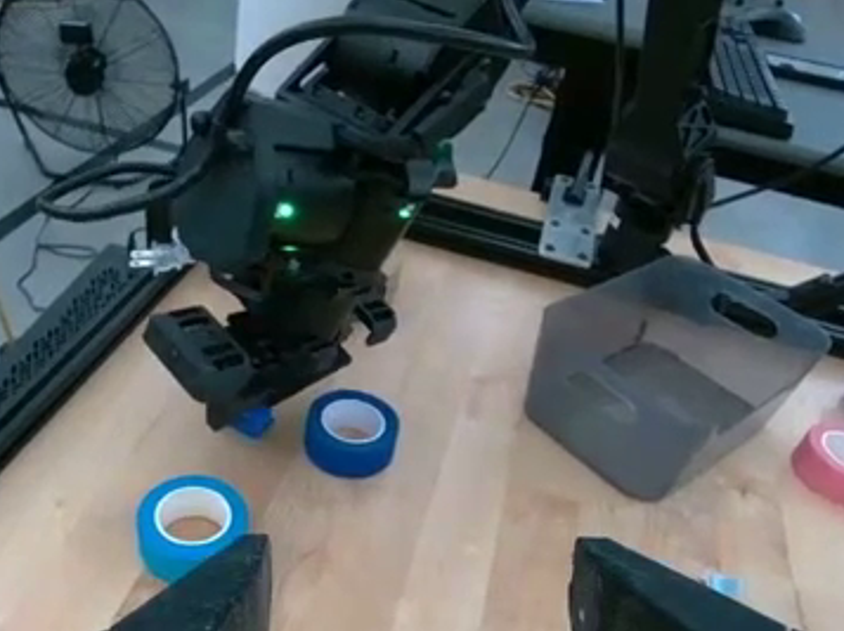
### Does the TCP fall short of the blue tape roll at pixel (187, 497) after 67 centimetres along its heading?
nope

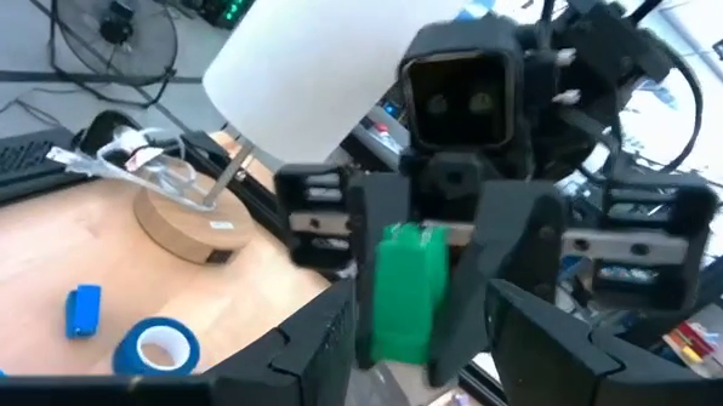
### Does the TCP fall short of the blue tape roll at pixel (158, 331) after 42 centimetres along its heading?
nope

